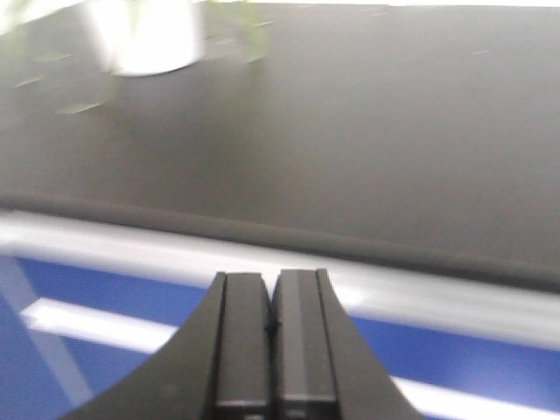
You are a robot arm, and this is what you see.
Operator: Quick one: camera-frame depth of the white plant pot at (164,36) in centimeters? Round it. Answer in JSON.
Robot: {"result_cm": 59}
